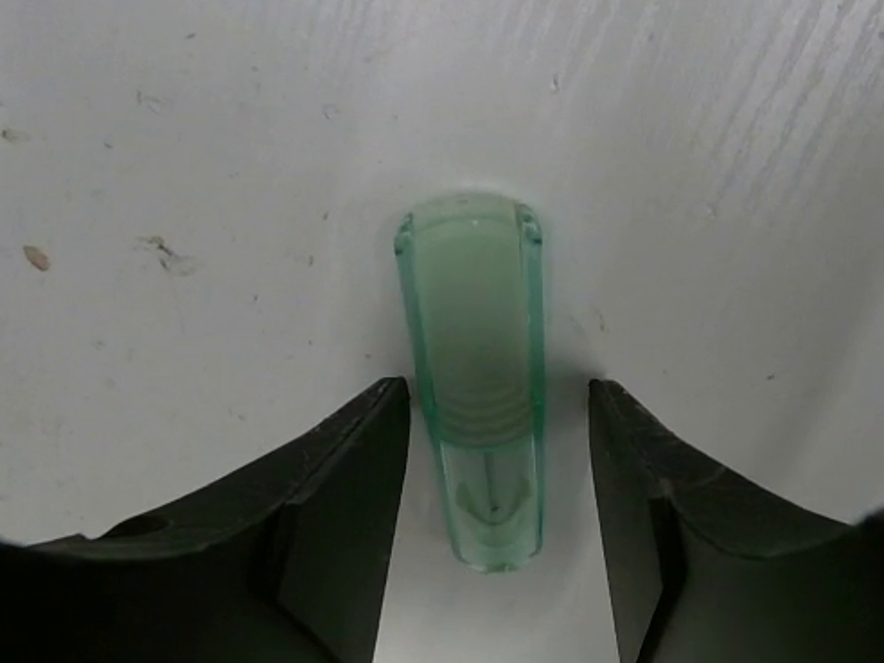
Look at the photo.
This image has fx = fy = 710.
- For a two-finger grasp, how wide is the small green translucent tube at (469, 245)? Measure in mm. Number only.
= 27
